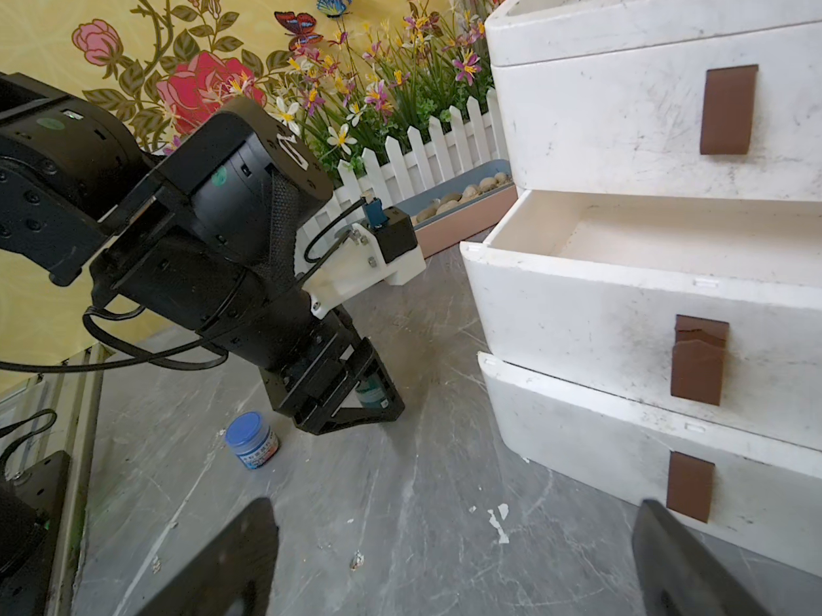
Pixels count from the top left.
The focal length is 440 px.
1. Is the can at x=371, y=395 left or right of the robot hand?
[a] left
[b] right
[a]
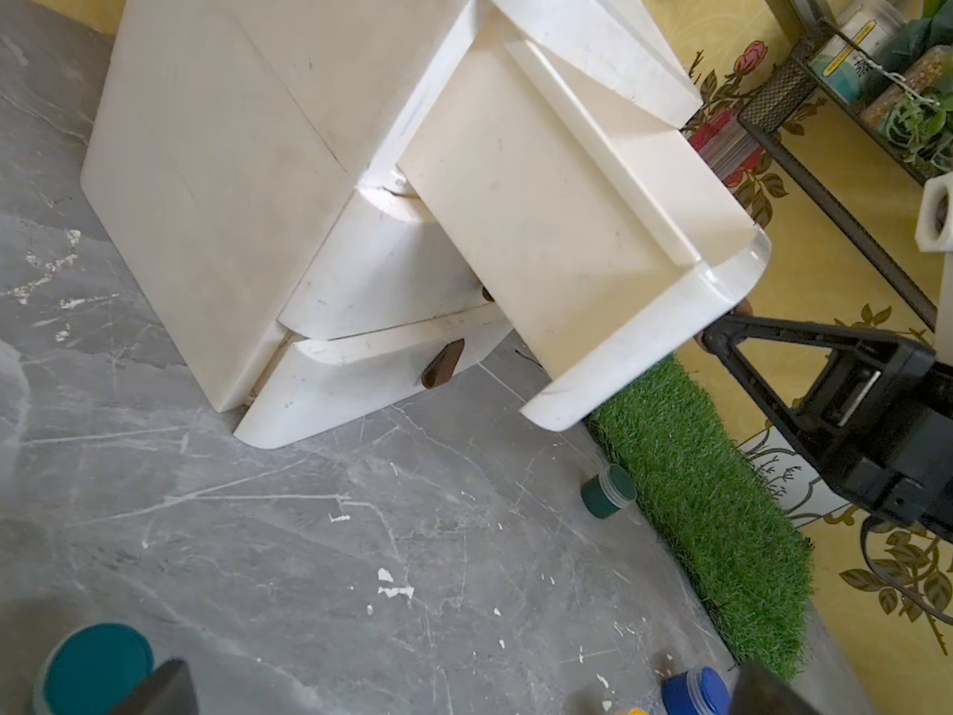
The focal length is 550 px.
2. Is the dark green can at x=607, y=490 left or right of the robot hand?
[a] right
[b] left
[a]
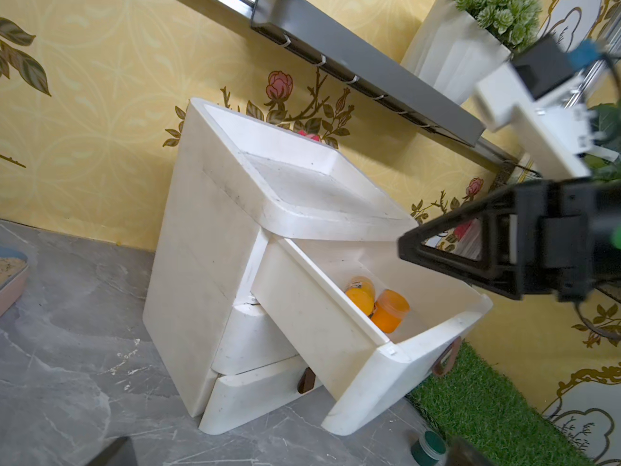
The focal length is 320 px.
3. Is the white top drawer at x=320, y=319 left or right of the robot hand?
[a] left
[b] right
[b]
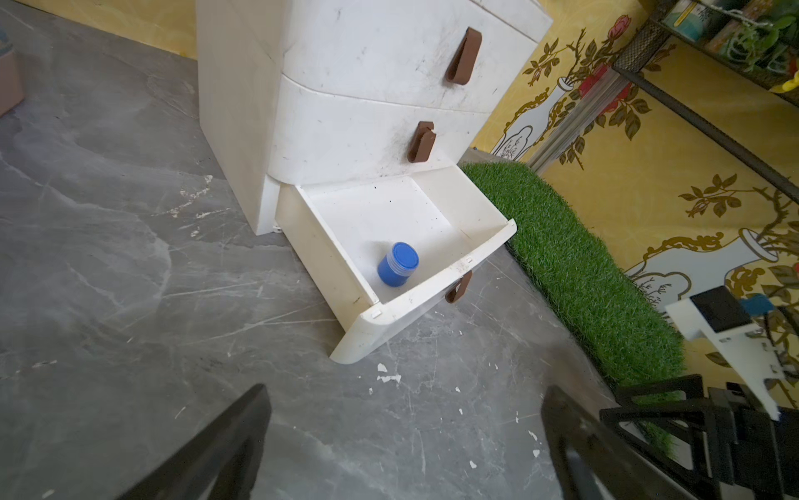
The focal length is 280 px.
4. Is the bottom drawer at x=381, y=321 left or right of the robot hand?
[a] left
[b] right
[a]
